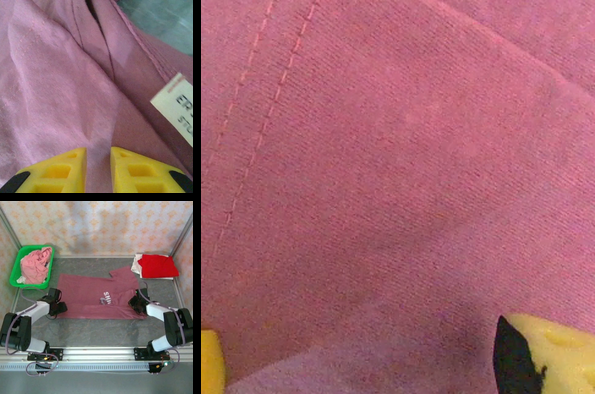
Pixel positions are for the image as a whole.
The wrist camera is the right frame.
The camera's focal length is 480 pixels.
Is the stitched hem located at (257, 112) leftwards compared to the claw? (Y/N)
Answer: Y
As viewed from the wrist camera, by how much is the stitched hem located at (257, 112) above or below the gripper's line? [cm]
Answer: Looks like 4.1 cm up.
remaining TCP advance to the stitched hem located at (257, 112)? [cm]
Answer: 1.5 cm ahead.
